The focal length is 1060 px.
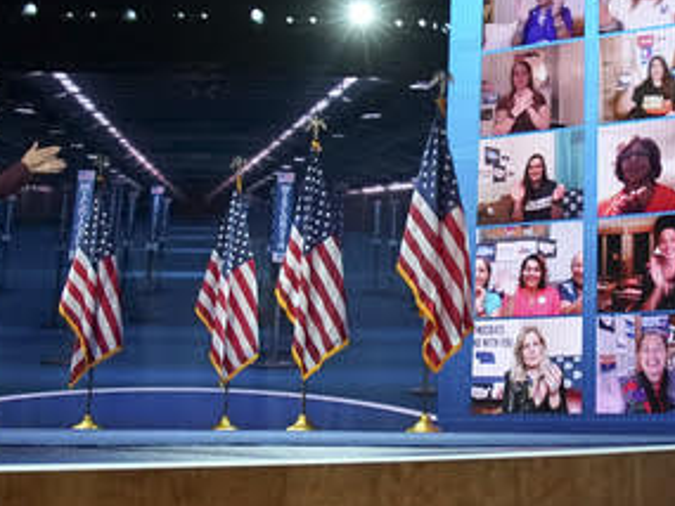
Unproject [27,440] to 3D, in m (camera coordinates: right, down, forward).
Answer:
(-0.77, 0.47, 2.86)

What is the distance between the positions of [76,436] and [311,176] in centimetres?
375

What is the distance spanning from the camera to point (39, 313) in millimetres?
8899

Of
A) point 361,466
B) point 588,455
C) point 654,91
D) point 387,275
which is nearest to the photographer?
point 361,466

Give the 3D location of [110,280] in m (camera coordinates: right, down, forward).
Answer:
(-1.54, 0.18, 7.60)

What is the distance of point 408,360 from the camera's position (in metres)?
7.89

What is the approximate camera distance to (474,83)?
22.0 ft

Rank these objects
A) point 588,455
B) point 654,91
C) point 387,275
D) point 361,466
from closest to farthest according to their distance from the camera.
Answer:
point 361,466, point 588,455, point 654,91, point 387,275

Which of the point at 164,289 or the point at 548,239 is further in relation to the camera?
the point at 164,289

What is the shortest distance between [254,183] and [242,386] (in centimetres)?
161

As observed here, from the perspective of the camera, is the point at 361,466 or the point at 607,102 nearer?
the point at 361,466

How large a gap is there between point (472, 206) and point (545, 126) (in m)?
0.69

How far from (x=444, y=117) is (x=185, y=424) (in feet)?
10.7

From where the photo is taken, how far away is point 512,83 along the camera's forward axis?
6.58m

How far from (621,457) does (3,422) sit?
7.85m

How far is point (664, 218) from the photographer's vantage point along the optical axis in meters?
5.93

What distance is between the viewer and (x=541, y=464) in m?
1.32

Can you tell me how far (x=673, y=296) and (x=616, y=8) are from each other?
1.82 m

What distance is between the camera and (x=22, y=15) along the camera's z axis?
857cm

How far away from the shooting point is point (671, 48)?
6033 millimetres

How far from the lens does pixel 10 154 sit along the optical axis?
923 centimetres

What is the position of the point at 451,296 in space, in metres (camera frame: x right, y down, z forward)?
(0.62, 0.24, 5.79)

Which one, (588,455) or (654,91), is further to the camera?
(654,91)
